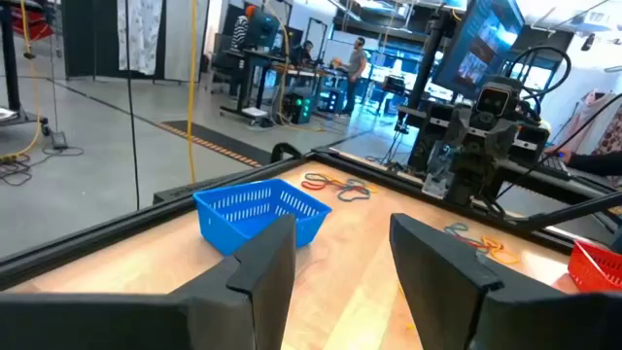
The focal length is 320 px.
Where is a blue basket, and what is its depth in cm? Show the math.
Location: (240, 208)
Edge pixels: (199, 223), (330, 207)
Size in pixels = √((330 - 199)² + (223 - 207)²) = 132 px
True size ≈ 17.0 cm
Depth = focal length · true size / size in pixels = 320 · 17.0 / 132 = 41.2 cm
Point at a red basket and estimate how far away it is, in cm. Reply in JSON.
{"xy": [595, 266], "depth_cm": 47.5}
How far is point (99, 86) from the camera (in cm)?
454.4
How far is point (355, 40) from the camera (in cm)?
506.7
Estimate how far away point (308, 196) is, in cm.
45.5
